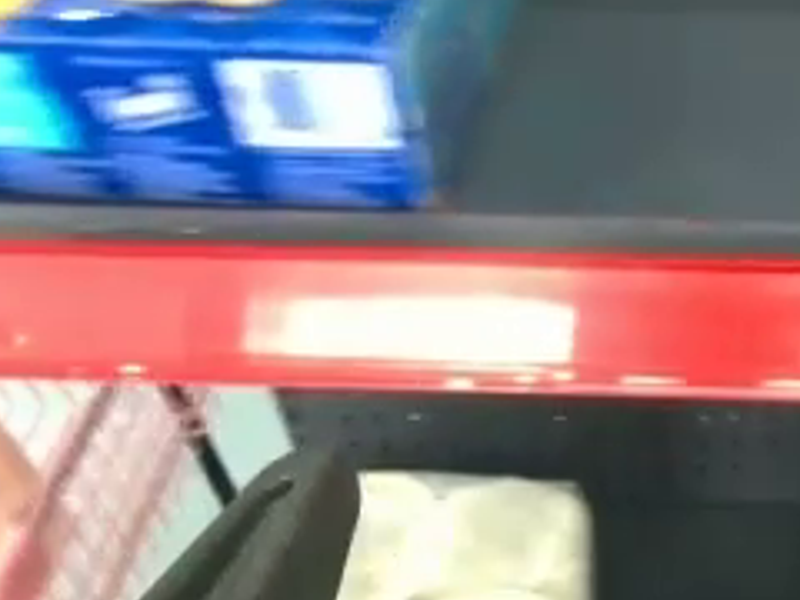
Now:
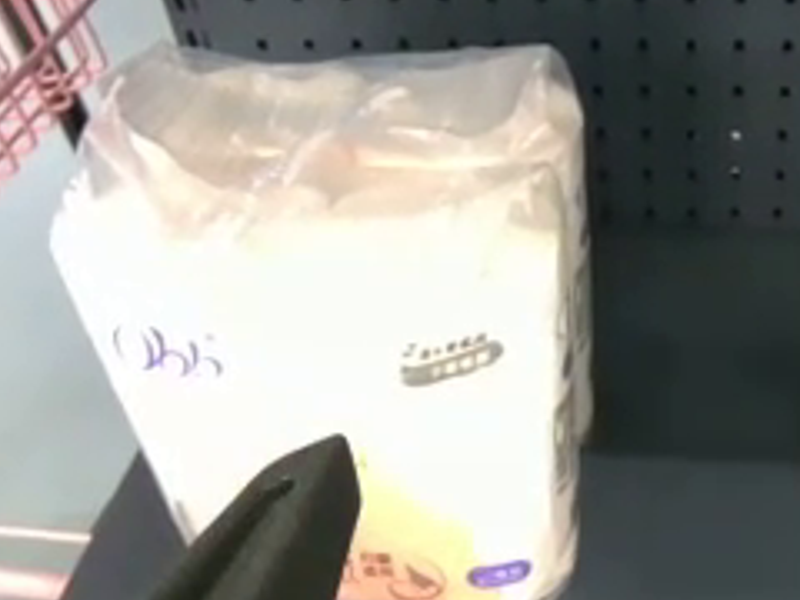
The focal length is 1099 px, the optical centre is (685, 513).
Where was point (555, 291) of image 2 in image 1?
out of view
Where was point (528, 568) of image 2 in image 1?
out of view
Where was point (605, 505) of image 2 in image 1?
out of view
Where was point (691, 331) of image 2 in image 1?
out of view
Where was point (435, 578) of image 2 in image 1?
out of view
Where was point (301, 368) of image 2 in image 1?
out of view
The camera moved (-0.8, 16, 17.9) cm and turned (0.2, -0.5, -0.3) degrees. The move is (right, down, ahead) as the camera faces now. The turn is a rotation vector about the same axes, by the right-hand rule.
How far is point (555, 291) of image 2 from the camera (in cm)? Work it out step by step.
In image 1: out of view, so can't triangulate
Depth by eye ≈ 36.1 cm
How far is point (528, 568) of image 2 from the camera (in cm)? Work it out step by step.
In image 1: out of view, so can't triangulate
Depth by eye ≈ 43.1 cm
